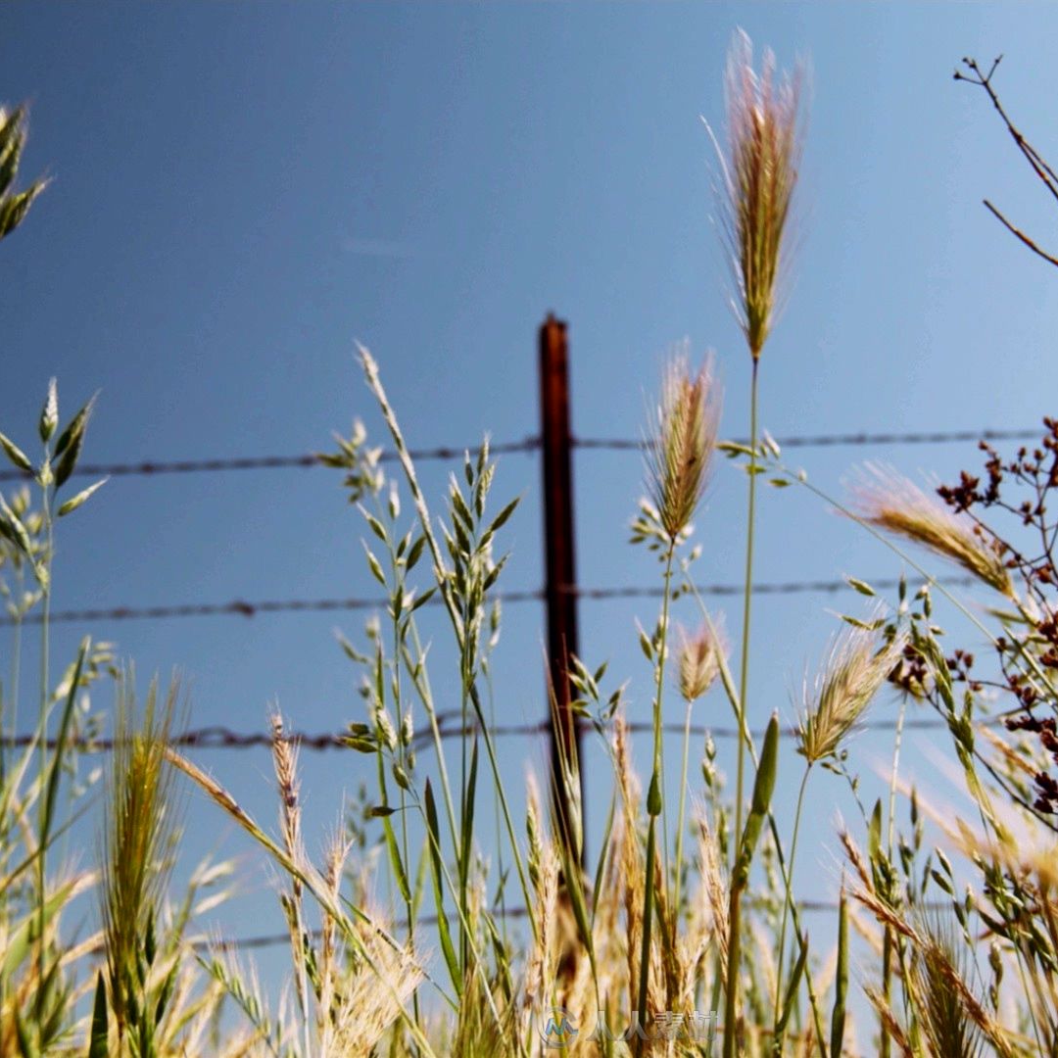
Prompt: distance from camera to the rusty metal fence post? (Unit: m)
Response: 2.68

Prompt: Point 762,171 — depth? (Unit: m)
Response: 1.21

